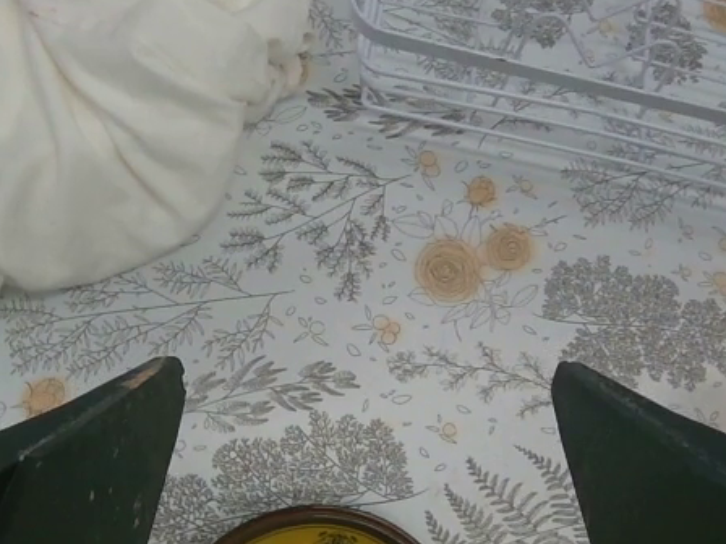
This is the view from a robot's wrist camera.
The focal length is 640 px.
(1) distance camera point <38, 67>
Use a full sentence.
Solution: Looking through the camera, point <38, 67> is about 0.34 meters away.
(2) Please verify whether the lens is less than 0.9 meters from point <467, 175>.
Solution: yes
(3) What's the depth to point <318, 230>? Use a full sentence.
Solution: From the viewpoint of this photo, point <318, 230> is 0.38 meters away.
(4) I want the one farther from the camera, point <107, 256> or point <624, 141>. Use a full sentence.
Solution: Of point <107, 256> and point <624, 141>, the one farther from the camera is point <624, 141>.
(5) Quick one: depth of point <383, 308>? Use a full sentence.
Solution: Point <383, 308> has a depth from the camera of 0.37 meters.
(6) Depth reading at point <465, 353>? Use a full sentence.
Solution: The camera is separated from point <465, 353> by 0.37 meters.
(7) Kindly provide the distance between point <38, 67> and point <318, 230>. Use a full sentence.
Solution: The distance of point <38, 67> from point <318, 230> is about 0.17 meters.
(8) Estimate the distance that separates point <624, 141> and point <467, 175>. Use a full sentence.
Solution: The straight-line distance between point <624, 141> and point <467, 175> is 0.11 meters.
